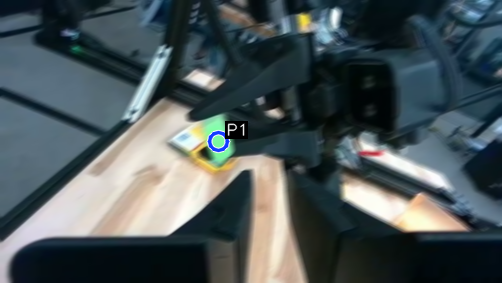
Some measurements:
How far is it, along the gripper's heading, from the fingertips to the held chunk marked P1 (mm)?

31 mm

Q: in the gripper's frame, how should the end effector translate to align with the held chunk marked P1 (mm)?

Left 27 mm, up 7 mm

